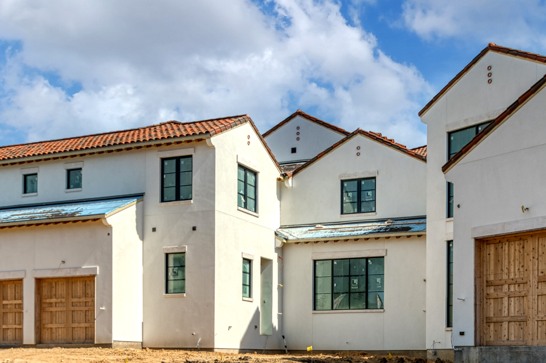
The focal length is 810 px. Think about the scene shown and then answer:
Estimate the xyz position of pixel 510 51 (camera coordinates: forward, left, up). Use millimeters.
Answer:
(21689, -6561, 3581)

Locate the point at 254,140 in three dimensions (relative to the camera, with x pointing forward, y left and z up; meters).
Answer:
(27.91, 0.62, 1.42)

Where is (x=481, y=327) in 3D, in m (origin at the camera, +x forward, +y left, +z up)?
(18.28, -4.79, -3.38)

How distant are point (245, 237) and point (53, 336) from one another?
656 cm

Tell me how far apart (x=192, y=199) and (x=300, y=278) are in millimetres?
5072

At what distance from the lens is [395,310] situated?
25.8m

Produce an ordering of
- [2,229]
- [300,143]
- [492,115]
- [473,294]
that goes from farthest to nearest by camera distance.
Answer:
[300,143]
[2,229]
[492,115]
[473,294]

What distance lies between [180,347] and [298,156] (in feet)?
35.9

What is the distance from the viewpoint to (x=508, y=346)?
17308 millimetres

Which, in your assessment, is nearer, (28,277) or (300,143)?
(28,277)

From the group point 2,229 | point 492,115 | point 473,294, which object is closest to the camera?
point 473,294

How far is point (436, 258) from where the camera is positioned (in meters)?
23.5

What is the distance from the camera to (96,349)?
2341cm

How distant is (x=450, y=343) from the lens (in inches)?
897

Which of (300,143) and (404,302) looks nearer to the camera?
(404,302)

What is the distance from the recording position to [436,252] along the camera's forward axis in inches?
926

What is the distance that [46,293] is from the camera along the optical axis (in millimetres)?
25858

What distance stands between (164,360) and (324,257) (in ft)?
28.3

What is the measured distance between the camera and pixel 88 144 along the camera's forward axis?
27.7 metres

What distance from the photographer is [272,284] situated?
27972mm

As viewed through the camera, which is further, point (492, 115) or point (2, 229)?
point (2, 229)

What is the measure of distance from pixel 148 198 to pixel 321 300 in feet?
21.9

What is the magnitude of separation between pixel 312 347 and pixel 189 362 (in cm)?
885
